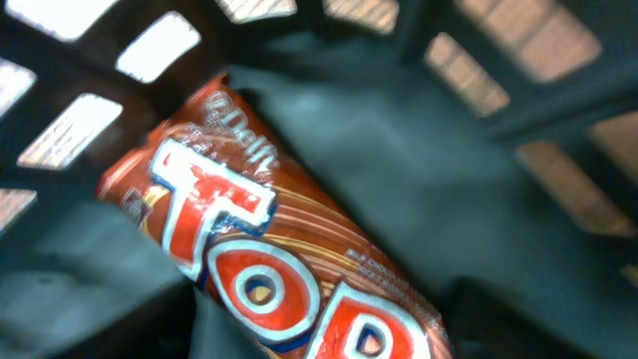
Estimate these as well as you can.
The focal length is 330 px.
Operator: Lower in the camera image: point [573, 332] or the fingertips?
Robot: point [573, 332]
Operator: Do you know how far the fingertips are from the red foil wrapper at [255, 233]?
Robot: 27mm
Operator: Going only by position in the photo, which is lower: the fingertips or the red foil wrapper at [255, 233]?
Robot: the fingertips
